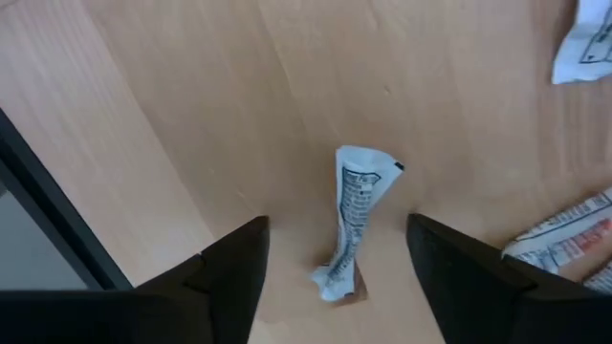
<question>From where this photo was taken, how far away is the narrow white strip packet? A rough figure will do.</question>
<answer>approx. 0.10m</answer>
